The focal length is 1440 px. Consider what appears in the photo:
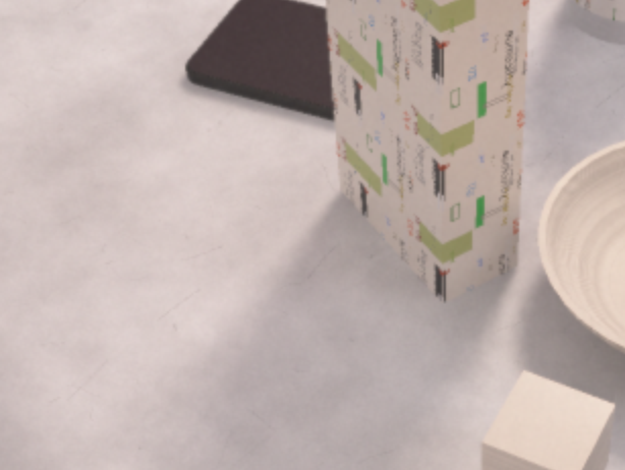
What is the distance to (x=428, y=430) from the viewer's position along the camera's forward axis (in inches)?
22.30

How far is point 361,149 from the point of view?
24.45 inches

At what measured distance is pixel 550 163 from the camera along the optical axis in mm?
668

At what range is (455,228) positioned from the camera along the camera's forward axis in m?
0.583

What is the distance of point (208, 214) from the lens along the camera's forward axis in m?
0.660

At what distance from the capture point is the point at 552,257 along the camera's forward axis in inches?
23.34

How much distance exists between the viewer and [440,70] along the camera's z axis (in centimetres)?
52.0

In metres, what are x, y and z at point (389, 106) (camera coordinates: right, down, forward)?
(0.031, -0.051, 0.575)

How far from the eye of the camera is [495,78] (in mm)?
539

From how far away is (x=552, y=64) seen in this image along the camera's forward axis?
720mm
